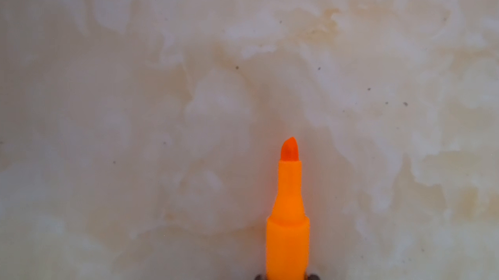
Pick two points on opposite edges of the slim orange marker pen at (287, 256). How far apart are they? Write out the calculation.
True size: about 1.4 cm
Edge pixels: (266, 256), (308, 257)
Size in the image = sqrt((308 - 266)^2 + (257 - 256)^2) = 42 px
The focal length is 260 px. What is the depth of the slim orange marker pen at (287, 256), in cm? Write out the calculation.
Depth = focal length * true size / size in the image = 260 * 1.4 / 42 = 8.7 cm
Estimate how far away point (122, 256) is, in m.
0.097
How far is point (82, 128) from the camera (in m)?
0.094
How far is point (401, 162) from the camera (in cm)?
9.8
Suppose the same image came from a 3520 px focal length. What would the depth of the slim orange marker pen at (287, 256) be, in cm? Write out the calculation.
Depth = focal length * true size / size in the image = 3520 * 1.4 / 42 = 117.3 cm
